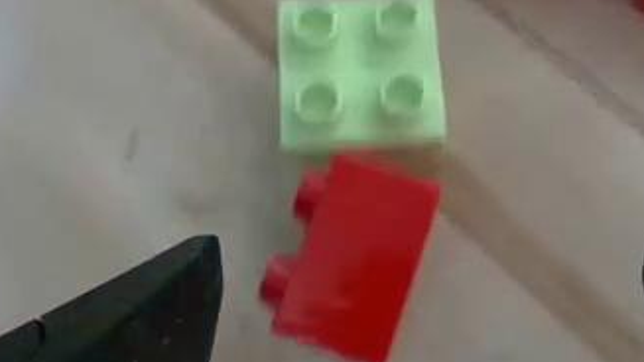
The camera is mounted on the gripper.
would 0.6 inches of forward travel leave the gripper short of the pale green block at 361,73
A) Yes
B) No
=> A
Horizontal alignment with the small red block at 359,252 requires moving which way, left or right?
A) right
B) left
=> B
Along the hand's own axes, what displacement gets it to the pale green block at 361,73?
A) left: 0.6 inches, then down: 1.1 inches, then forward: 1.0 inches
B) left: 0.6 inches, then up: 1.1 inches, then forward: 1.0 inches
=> B
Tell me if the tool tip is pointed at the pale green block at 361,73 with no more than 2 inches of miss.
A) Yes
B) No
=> A
